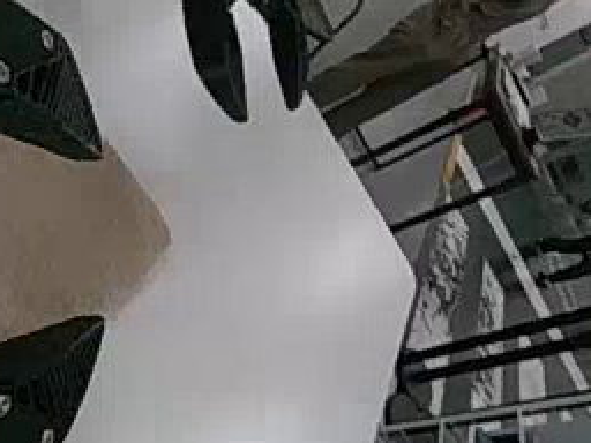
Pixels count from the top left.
Input: Now find how far the point at [271, 342] is from the point at [333, 86].
[A] 353 cm [B] 191 cm [C] 104 cm
Output: [B] 191 cm
Input: Looking at this photo, what's the depth of the point at [333, 86]?
[A] 148 cm [B] 229 cm [C] 354 cm
Output: [B] 229 cm
Input: Tell me how far into the scene the point at [236, 257] sits, measured from the camera.
[A] 33 cm [B] 54 cm
Output: [B] 54 cm
Input: From the camera, how far is the point at [98, 430]?
[A] 63 cm [B] 35 cm
Output: [B] 35 cm
Input: Determine the distance from the point at [220, 384] to the point at [236, 257].
[A] 30 cm [B] 14 cm [C] 63 cm
Output: [B] 14 cm
Input: Tell me the distance from the viewpoint to the point at [220, 384].
[A] 26 cm [B] 46 cm [C] 81 cm [D] 15 cm
Output: [B] 46 cm
Input: Distance of the point at [199, 167] relative to the point at [259, 116]?
[A] 17 cm [B] 25 cm
Output: [A] 17 cm
Input: what depth is the point at [271, 342] at
[A] 53 cm [B] 32 cm [C] 87 cm [D] 20 cm
Output: [A] 53 cm
